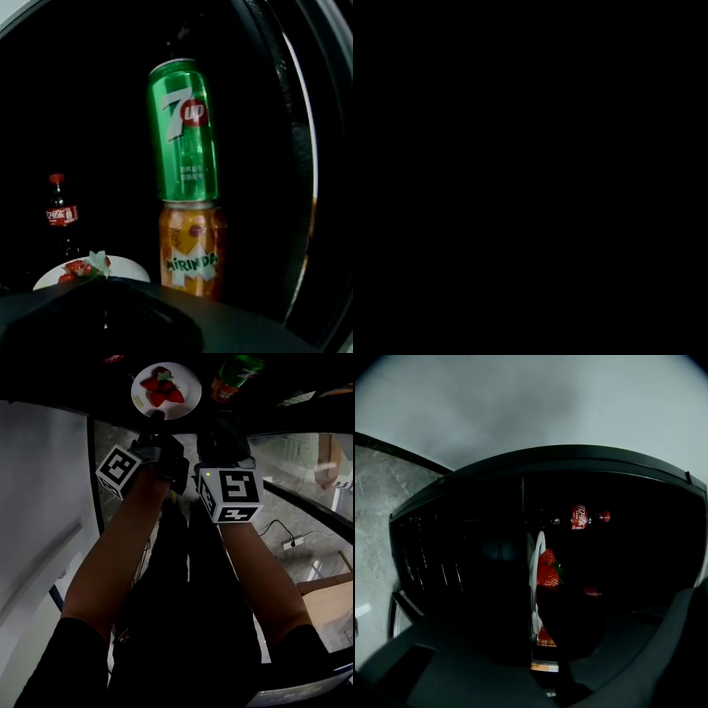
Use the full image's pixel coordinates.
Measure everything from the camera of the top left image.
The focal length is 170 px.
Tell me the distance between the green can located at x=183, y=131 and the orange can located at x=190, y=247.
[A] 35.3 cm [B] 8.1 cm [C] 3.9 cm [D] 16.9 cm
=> B
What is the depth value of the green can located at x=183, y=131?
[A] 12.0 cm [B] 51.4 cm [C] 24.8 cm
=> A
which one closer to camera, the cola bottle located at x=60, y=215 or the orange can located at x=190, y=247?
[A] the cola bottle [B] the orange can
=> B
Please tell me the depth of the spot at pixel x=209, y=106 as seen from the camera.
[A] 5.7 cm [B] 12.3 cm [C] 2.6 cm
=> B
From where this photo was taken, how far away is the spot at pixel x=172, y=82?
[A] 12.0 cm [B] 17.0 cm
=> A
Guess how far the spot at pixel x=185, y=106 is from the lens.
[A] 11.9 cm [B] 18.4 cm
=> A
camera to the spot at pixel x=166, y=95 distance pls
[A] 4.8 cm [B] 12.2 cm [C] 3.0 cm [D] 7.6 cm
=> B
